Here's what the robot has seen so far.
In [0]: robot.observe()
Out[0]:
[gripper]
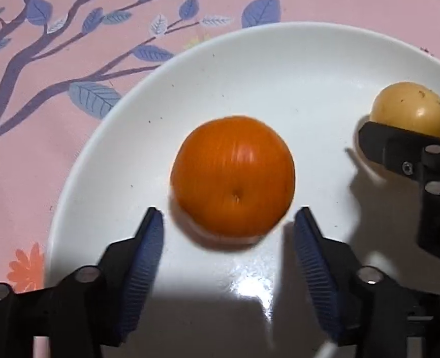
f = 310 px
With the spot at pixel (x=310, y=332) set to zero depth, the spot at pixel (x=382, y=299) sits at -0.052 meters.
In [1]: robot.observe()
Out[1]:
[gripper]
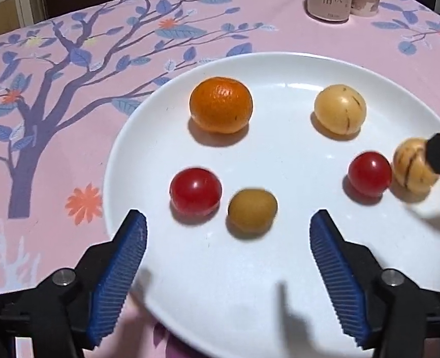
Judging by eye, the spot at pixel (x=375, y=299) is 0.072 meters from the camera.
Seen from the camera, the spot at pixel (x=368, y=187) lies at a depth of 0.188 meters.
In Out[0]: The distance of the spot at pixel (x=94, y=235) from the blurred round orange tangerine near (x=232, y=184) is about 0.060 meters.
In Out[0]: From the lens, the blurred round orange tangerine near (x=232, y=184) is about 0.096 meters away.
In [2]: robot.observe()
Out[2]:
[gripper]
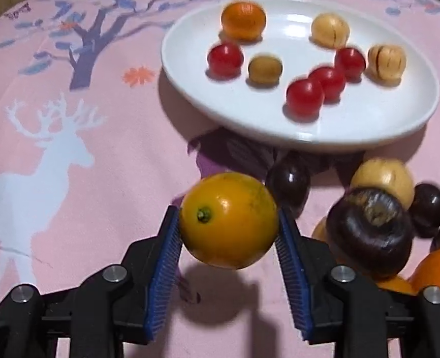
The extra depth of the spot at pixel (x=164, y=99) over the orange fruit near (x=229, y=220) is 0.156 meters.
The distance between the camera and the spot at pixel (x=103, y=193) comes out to 0.202 meters.
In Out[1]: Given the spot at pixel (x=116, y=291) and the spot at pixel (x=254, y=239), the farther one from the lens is the spot at pixel (x=254, y=239).
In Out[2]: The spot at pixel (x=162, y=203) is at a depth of 0.196 meters.
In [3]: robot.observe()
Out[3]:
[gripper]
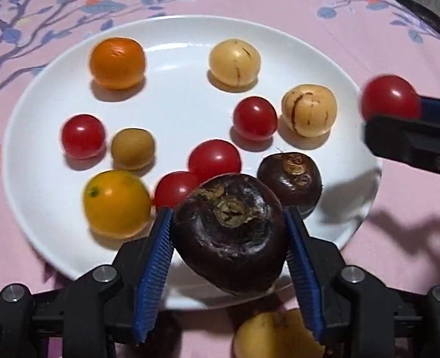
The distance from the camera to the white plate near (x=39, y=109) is 0.203 meters.
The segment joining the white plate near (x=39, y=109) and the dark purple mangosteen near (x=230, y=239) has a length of 0.184 meters.
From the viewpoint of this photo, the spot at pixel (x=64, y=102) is 0.222 meters away.
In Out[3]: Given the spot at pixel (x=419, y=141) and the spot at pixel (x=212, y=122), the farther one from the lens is the spot at pixel (x=212, y=122).
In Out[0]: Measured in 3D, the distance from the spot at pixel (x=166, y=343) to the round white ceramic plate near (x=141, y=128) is 0.092 meters.
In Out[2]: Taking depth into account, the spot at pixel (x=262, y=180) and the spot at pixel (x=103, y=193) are 0.108 meters apart.
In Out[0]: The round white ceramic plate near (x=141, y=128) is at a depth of 0.132 meters.
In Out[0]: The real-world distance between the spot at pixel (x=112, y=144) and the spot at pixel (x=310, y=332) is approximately 0.115 meters.
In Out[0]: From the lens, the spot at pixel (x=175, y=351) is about 0.113 meters away.
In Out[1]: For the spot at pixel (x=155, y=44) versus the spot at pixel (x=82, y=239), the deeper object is the spot at pixel (x=155, y=44).
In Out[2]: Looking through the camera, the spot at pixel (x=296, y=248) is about 0.092 meters away.
